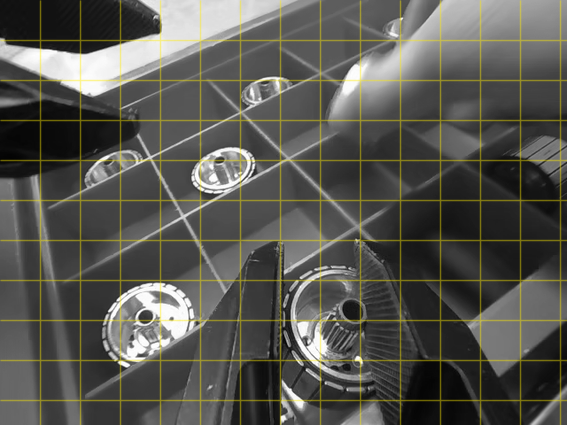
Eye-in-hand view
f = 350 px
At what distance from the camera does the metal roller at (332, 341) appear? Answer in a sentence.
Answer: I'd estimate 3.8 in.
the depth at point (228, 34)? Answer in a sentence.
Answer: It's about 8.1 in away.
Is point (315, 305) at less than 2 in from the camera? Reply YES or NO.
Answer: NO.
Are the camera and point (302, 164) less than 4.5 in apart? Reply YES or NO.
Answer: NO.
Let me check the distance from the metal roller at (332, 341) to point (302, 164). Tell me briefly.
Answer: Approximately 3.7 in.
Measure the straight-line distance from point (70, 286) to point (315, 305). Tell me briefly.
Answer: About 3.7 in apart.
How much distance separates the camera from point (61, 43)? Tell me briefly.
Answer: Somewhere near 4.7 in.
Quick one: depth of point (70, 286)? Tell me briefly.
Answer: Maybe 5.2 in.
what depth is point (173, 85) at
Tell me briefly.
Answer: About 8.0 in.
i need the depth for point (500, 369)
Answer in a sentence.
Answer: That's 3.4 in.
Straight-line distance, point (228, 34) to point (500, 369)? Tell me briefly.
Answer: Estimated: 8.1 in.
